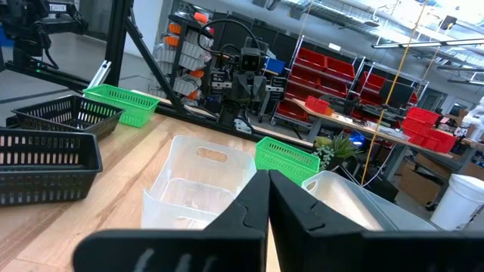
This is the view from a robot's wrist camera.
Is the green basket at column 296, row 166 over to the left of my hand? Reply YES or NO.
NO
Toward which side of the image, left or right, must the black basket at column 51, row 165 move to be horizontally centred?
right
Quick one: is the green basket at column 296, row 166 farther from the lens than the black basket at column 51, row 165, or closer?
farther
